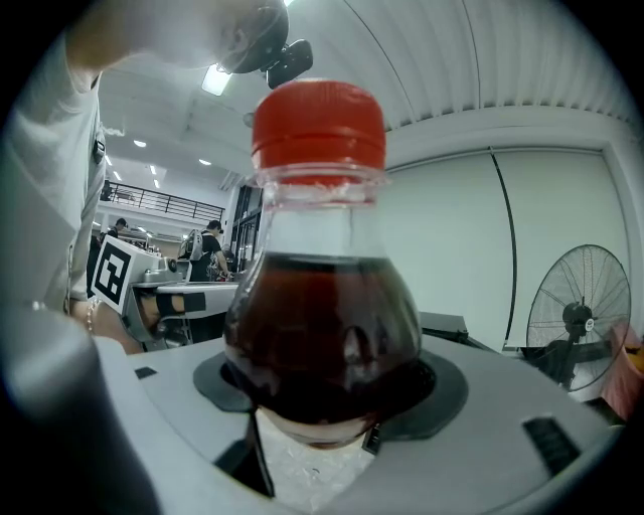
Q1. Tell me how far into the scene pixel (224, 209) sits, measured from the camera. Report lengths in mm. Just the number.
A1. 6234

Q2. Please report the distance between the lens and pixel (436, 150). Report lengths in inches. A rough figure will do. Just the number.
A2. 47

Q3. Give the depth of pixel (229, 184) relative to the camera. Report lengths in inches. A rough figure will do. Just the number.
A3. 236

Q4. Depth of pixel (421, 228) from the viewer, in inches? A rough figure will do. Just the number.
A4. 56

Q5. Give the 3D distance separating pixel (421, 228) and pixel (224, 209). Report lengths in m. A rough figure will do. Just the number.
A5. 7.58

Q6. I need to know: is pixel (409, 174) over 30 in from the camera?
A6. yes

